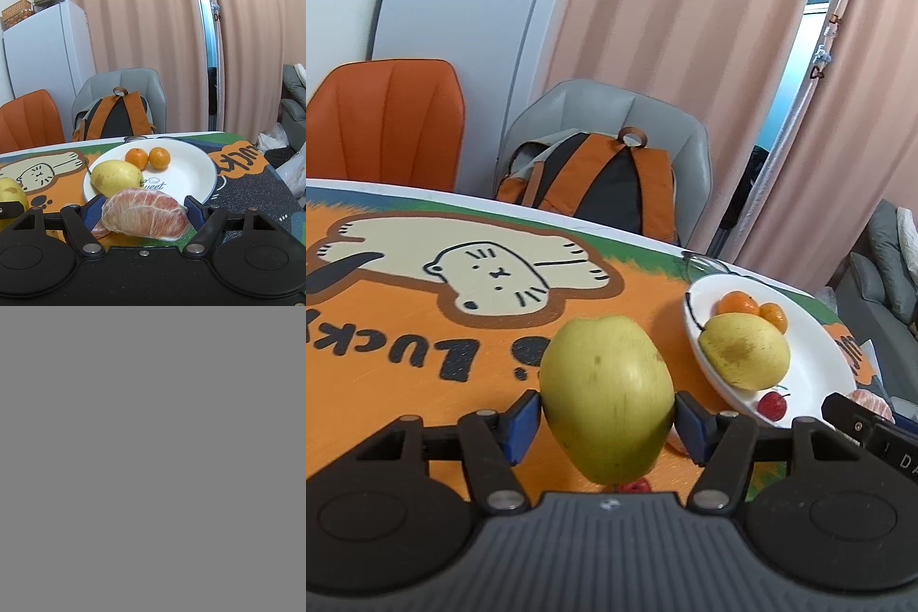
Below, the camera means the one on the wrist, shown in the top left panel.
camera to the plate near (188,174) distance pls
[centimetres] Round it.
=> 29 centimetres
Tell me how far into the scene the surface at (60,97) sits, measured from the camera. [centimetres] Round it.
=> 96 centimetres
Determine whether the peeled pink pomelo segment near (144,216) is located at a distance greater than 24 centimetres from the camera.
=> no
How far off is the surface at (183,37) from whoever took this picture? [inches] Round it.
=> 47 inches
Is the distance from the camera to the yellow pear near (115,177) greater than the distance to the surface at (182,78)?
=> no
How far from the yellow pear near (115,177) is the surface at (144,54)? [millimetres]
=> 1342 millimetres
